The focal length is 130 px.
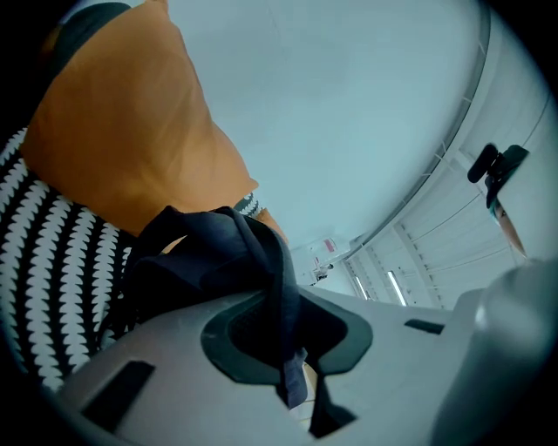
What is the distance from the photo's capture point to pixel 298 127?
1.445ft

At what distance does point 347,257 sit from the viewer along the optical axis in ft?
15.754

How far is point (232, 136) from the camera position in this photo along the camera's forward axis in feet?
1.272

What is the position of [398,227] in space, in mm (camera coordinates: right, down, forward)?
(2614, 138, 2369)

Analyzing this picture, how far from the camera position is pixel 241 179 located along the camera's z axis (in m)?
0.323

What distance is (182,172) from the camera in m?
0.199

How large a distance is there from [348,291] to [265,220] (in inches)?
209.82

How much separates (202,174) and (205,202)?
63 mm

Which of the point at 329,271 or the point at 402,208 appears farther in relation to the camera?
the point at 329,271

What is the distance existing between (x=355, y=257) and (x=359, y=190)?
4.372 meters

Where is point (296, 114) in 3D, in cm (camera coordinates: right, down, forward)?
(5.7, -38.5, 39.3)

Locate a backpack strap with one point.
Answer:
(281, 287)

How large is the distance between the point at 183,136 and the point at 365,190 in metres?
1.283

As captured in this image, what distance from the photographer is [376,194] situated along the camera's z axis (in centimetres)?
121.3

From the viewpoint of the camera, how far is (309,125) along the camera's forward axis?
444 mm

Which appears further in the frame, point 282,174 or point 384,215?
point 384,215

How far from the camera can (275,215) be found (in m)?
0.897

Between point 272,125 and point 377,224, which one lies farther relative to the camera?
point 377,224
